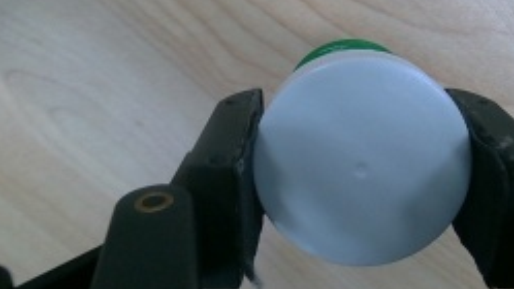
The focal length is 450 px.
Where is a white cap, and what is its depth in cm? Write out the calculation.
Location: (362, 147)
Opposite edges: (254, 157), (469, 157)
Size in the image = 469 - 254 = 215 px
Real size ≈ 3.8 cm
Distance from the camera = focal length × real size / size in the image = 450 × 3.8 / 215 = 8.0 cm
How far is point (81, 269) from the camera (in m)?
0.07
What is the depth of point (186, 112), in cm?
16.7
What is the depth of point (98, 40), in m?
0.16
